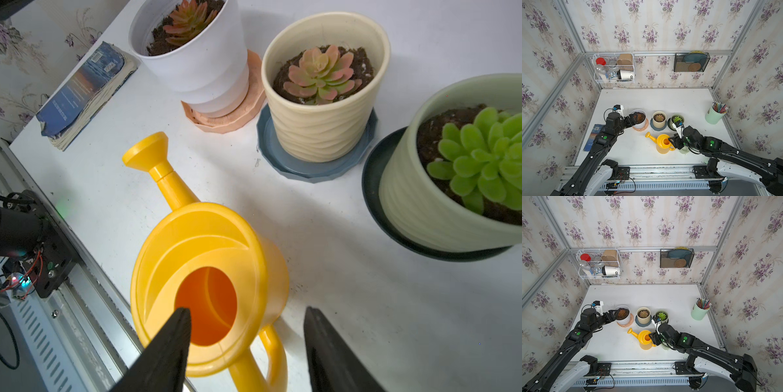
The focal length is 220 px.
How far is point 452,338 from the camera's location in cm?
19.7

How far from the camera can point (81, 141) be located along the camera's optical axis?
1.255 ft

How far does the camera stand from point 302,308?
0.737 feet

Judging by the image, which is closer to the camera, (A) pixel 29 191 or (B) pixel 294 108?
(B) pixel 294 108

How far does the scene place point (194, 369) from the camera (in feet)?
0.382

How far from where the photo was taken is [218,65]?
0.770 feet

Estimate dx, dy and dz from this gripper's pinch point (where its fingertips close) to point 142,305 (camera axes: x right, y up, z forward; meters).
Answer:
(-0.069, -0.015, 0.040)

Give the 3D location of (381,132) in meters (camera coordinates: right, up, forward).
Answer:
(0.137, 0.069, 0.267)

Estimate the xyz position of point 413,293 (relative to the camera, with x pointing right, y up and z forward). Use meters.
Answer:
(0.136, -0.082, 0.211)

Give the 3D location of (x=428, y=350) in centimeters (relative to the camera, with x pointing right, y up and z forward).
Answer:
(13.9, -12.0, 19.7)

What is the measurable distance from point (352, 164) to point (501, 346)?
0.581ft

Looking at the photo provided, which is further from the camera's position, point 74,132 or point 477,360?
point 74,132

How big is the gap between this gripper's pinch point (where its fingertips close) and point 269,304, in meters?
0.042

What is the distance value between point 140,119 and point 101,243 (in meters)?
0.199

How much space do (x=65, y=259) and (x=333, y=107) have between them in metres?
0.391

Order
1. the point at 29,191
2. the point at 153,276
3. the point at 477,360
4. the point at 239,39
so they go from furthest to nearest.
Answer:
the point at 29,191, the point at 239,39, the point at 477,360, the point at 153,276

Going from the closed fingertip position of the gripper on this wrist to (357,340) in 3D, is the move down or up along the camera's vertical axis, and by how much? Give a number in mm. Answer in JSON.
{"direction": "down", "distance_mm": 72}

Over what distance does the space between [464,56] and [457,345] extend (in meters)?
0.288

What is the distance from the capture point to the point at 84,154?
37.0 centimetres

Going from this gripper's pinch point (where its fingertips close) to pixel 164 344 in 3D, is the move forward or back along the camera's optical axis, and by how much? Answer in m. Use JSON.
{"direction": "back", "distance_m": 0.020}

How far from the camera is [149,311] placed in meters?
0.134

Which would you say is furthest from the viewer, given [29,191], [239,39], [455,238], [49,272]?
[29,191]

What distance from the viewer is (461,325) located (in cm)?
19.9

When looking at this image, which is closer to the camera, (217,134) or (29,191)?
(217,134)

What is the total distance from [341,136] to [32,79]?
67.3 cm

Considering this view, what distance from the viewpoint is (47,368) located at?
0.258 meters

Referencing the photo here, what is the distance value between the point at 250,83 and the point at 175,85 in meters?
0.120
